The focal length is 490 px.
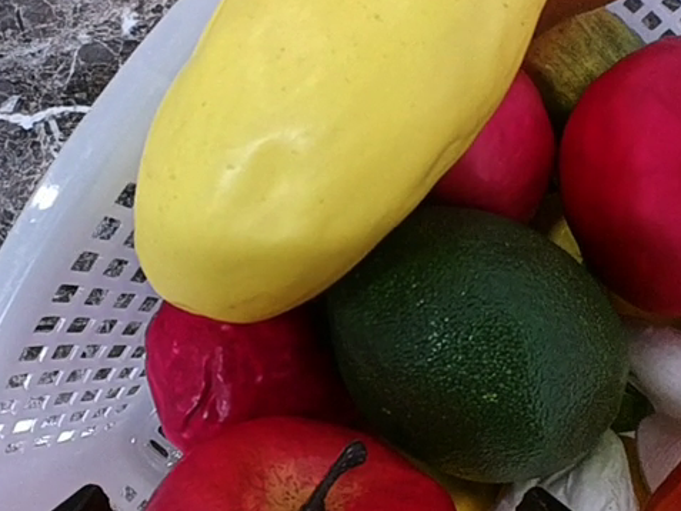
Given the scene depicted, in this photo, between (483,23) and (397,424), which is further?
(397,424)

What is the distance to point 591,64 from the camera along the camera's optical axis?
0.148m

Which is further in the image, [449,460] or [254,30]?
[449,460]

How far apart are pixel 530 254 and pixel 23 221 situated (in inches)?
4.56

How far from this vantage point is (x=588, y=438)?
10.1cm

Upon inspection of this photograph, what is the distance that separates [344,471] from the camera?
0.304 ft

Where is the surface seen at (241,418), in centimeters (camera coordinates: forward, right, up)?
(12.2, -2.6, -4.3)

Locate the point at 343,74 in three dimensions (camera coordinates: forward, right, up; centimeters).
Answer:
(6.8, 0.1, 2.6)

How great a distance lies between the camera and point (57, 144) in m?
0.202

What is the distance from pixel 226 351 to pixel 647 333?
0.124 m

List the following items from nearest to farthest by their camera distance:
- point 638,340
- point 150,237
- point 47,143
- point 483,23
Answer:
point 483,23 < point 150,237 < point 638,340 < point 47,143

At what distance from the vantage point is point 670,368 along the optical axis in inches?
4.77

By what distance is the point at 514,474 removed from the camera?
0.105m

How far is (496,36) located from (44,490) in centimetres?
19.1

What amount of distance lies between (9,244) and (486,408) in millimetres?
113

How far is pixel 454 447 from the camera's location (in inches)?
4.07

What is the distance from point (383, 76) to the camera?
0.222 ft

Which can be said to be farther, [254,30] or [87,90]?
[87,90]

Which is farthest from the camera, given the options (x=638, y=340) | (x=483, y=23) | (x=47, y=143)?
(x=47, y=143)

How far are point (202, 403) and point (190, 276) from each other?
49mm

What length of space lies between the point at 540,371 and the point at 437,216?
43 mm

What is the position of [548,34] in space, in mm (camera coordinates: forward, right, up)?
(149, 73, 77)

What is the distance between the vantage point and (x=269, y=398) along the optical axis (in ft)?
0.403
